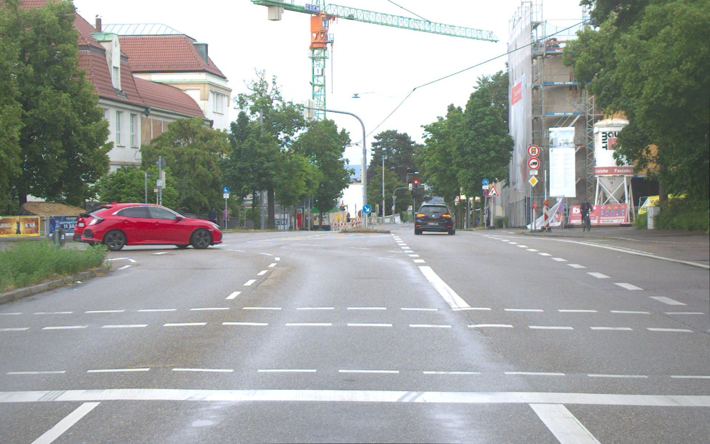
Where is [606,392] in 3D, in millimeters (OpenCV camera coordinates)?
(1994, 1364, 9969)

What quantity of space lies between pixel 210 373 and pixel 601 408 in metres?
3.35

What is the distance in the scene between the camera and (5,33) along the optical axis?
2307 inches

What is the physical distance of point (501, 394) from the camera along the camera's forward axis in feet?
31.7

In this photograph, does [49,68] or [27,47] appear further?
[49,68]

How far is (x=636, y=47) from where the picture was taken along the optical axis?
168ft

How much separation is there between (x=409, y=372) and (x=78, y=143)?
60.7 meters

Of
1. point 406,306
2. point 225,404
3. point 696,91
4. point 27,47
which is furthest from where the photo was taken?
point 27,47

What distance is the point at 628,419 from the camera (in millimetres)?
8704

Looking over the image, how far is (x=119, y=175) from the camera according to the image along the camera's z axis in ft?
251

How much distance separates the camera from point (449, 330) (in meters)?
14.4

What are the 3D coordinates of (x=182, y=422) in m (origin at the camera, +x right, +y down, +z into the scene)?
(-1.13, 1.35, 8.40)

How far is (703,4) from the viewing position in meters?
44.5

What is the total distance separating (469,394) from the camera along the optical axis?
31.6 feet

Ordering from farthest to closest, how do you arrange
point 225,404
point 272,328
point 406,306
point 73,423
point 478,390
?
point 406,306, point 272,328, point 478,390, point 225,404, point 73,423

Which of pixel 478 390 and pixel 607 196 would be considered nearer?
pixel 478 390

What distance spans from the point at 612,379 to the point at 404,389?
193 cm

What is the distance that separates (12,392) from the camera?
9735 millimetres

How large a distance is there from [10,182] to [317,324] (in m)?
47.2

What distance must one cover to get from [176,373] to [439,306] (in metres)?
7.23

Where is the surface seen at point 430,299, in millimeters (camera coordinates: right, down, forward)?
(1149, 1191, 18630)

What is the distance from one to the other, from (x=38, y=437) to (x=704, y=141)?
4473 centimetres

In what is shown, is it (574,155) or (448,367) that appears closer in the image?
(448,367)
